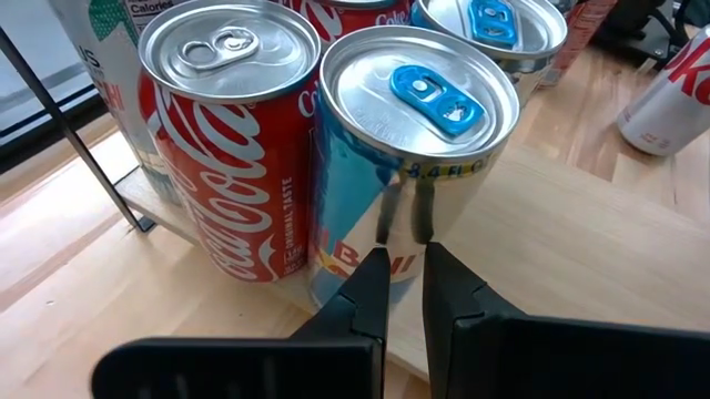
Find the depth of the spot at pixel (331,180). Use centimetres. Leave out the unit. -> 9.9
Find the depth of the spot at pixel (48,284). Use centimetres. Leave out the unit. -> 22.0
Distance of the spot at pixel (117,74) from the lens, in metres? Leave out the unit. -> 0.134
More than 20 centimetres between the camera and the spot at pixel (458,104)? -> no
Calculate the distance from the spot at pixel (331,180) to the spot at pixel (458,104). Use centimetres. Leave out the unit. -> 3.8
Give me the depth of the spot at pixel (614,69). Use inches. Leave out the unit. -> 18.1
